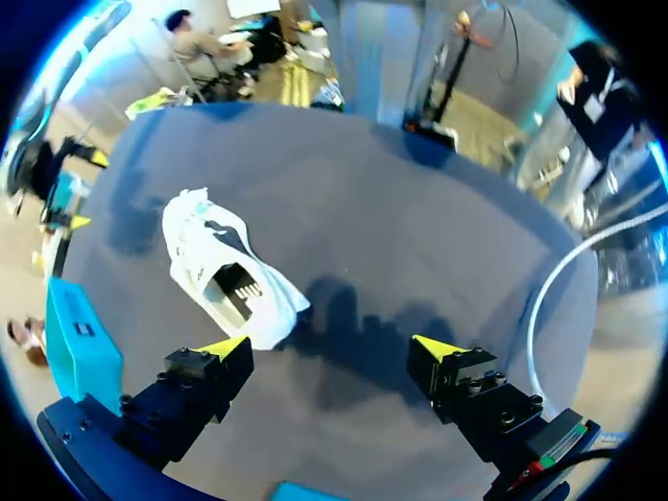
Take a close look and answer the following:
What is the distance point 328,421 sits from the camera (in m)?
0.241

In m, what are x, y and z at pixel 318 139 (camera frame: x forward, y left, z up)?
(0.351, 0.023, 0.205)

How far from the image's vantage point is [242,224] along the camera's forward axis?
31.1 centimetres

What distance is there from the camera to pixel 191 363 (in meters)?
0.061

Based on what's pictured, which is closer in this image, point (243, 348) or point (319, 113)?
point (243, 348)

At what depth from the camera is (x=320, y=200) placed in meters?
0.320

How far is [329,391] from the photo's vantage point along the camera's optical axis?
0.829ft

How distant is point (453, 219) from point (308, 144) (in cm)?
27.1

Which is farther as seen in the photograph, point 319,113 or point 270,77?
point 270,77

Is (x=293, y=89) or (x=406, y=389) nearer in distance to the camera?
(x=406, y=389)

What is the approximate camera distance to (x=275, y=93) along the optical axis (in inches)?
58.21

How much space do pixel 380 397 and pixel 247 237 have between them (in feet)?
0.972

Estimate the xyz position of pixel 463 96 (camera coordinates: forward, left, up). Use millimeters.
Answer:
(1365, -1220, 1475)

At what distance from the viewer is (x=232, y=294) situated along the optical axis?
0.822 ft

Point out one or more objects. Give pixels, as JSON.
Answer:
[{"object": "trainer", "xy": [224, 276]}]

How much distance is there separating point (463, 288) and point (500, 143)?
1788mm

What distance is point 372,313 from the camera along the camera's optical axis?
0.908 ft

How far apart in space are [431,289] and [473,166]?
249mm
